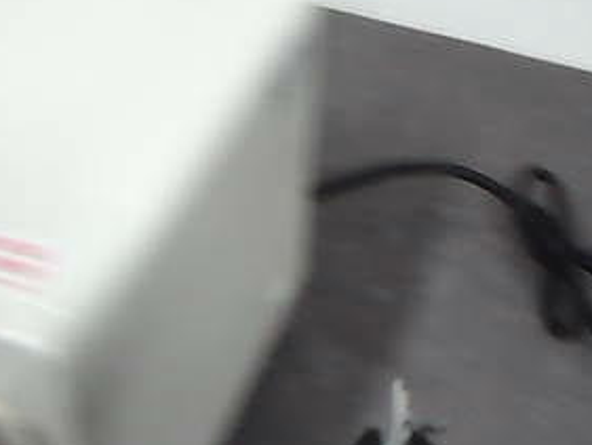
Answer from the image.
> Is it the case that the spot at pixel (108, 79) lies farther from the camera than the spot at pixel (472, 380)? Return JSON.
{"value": false}
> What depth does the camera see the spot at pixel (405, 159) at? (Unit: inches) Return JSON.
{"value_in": 24.7}
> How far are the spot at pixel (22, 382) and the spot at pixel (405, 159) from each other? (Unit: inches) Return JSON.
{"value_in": 15.5}
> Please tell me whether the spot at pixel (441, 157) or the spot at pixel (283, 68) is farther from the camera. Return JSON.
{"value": "spot at pixel (441, 157)"}
